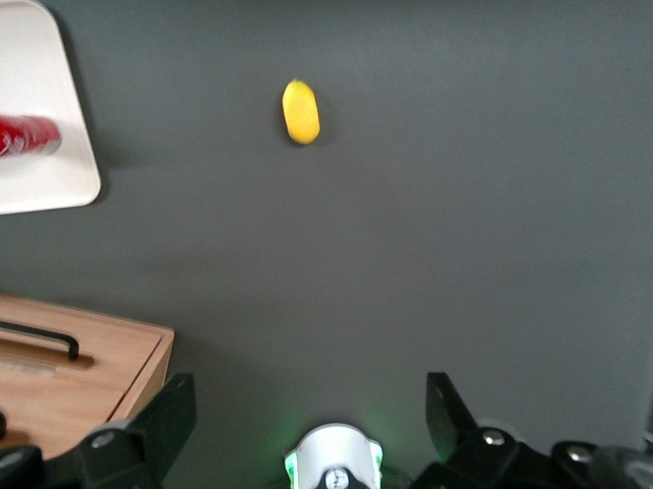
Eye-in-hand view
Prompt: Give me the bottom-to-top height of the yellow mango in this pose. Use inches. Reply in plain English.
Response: It's 1.6 inches tall.

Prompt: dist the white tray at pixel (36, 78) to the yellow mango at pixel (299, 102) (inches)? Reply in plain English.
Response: Estimated: 14.0 inches.

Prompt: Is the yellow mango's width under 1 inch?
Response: No

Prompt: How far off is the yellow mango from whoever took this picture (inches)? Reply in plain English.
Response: It's 20.8 inches away.

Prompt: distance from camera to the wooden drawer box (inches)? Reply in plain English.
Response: That's 18.2 inches.

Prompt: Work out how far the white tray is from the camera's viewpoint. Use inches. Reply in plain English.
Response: Approximately 20.6 inches.

